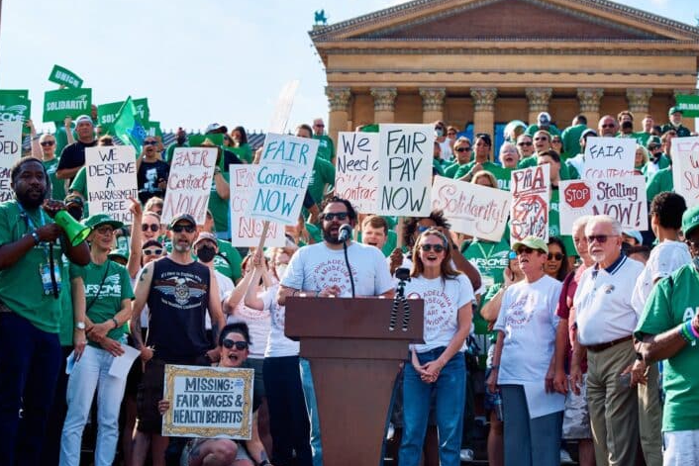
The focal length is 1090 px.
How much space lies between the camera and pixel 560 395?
7.36m

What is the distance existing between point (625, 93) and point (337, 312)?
43460mm

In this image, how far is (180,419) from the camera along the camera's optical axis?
25.3 feet

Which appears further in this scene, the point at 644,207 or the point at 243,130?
the point at 243,130

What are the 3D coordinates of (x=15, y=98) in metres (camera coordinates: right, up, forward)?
(-4.38, 1.76, 14.23)

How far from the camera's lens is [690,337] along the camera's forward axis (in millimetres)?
5299

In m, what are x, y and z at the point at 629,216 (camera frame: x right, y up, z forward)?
(2.57, 0.15, 10.03)

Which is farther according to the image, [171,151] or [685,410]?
[171,151]

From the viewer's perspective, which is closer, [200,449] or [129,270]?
[200,449]

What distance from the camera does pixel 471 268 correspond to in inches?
331

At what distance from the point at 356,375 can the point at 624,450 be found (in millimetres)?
2029

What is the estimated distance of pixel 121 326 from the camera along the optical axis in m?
8.07

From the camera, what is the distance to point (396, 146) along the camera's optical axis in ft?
31.9

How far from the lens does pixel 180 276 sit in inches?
320

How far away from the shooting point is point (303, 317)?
5803 millimetres

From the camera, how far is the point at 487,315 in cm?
834

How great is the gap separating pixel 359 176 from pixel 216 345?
140 inches

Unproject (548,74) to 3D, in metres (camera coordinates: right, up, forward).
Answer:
(8.61, 6.87, 47.26)

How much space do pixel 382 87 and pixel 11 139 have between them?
36.4 m

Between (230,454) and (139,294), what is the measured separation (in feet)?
4.71

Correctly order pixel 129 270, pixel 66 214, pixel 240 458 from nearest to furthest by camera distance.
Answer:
pixel 66 214, pixel 240 458, pixel 129 270

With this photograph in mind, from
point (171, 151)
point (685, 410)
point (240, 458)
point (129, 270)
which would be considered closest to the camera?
point (685, 410)

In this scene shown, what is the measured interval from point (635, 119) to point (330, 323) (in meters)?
41.5
